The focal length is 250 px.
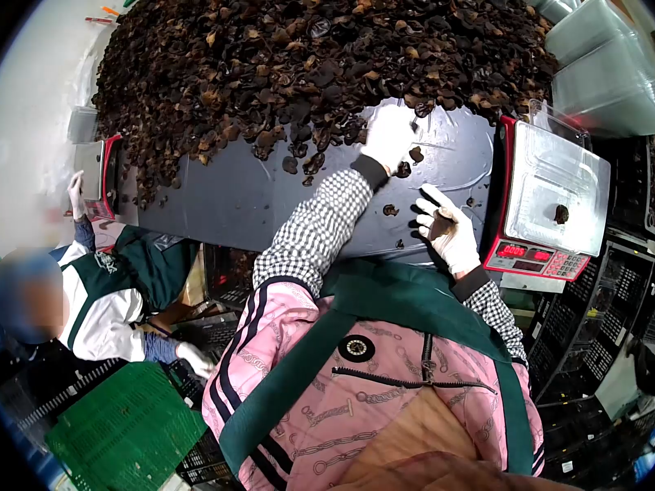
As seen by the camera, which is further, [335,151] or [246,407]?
[335,151]

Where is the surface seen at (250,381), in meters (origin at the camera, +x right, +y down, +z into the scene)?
(-0.063, 0.109, 0.175)

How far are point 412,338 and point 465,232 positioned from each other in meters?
0.248

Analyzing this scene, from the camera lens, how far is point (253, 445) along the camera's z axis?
0.143 meters

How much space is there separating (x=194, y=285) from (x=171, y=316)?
1.388 ft

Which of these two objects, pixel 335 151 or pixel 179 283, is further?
pixel 179 283

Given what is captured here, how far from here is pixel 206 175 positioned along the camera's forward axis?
1.924ft

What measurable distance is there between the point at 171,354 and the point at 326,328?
2.387ft

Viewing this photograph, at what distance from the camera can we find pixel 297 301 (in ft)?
0.971

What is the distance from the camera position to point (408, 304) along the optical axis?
26.3cm

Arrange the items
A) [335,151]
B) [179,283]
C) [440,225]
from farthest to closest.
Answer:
[179,283], [335,151], [440,225]

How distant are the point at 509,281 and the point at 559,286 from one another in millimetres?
176

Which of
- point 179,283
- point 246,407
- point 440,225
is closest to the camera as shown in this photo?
point 246,407

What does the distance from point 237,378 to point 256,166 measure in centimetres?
48.3

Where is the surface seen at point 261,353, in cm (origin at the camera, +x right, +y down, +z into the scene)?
(-5.6, 9.1, 19.3)

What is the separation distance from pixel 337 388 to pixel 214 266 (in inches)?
37.48

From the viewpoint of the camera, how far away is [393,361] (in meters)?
0.201

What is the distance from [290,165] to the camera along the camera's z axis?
0.514 metres

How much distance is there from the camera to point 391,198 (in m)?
0.506

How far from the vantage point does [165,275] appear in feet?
2.544

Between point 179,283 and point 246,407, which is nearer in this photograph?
point 246,407

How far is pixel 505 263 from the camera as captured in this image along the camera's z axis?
1.399 feet

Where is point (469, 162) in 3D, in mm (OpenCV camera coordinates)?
(294, -174, 444)
